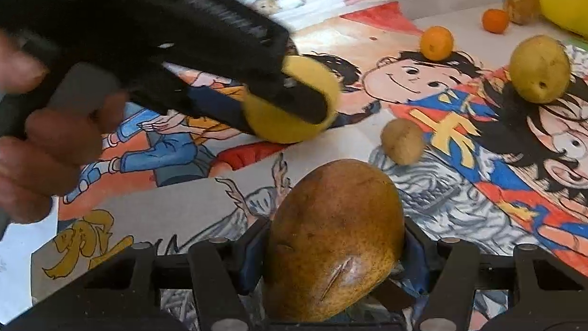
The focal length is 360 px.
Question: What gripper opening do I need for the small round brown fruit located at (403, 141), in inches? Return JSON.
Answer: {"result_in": 1.0}

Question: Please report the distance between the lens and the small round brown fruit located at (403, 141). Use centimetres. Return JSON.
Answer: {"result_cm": 20.1}

